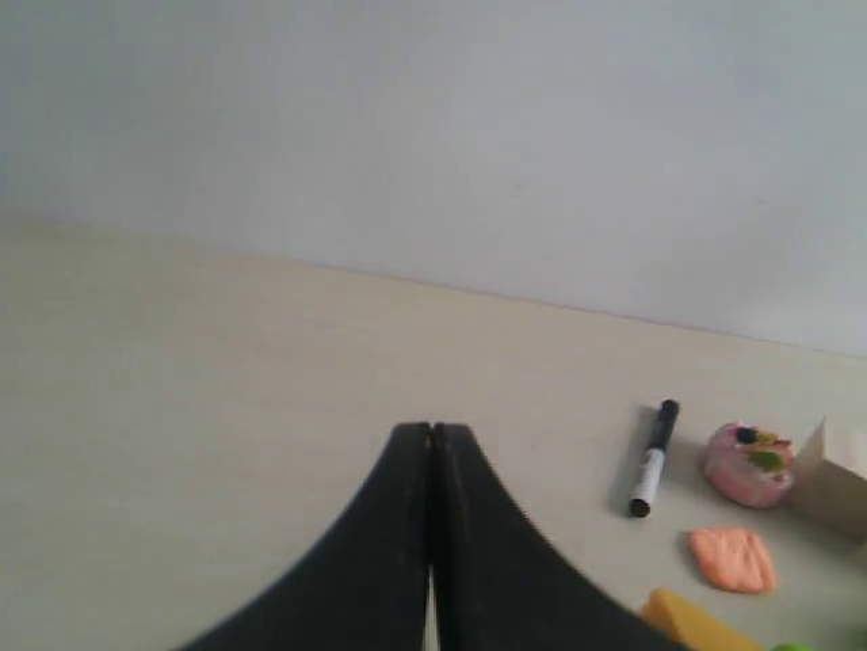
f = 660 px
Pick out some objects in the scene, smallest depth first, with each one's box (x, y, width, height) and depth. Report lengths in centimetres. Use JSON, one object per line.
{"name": "yellow block", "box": [641, 589, 122, 62], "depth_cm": 40.5}
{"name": "orange toy food", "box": [690, 528, 88, 65], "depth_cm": 47.9}
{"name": "black and white marker", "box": [629, 400, 51, 118], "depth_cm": 50.9}
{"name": "green object", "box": [746, 450, 38, 22], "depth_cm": 51.9}
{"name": "beige box", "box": [790, 420, 77, 122], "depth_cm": 52.4}
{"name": "pink toy cake", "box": [702, 422, 92, 87], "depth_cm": 52.4}

